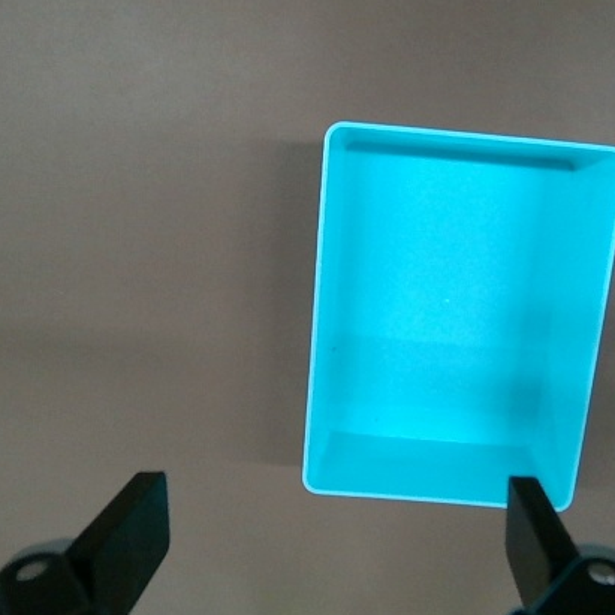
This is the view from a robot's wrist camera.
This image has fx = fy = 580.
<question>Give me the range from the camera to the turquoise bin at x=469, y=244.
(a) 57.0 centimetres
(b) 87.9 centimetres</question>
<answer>a</answer>
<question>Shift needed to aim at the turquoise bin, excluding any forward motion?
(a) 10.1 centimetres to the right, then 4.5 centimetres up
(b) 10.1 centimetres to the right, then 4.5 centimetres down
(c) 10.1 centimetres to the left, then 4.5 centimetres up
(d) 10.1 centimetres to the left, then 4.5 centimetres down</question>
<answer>a</answer>
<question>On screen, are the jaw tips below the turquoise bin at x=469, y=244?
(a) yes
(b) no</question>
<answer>a</answer>
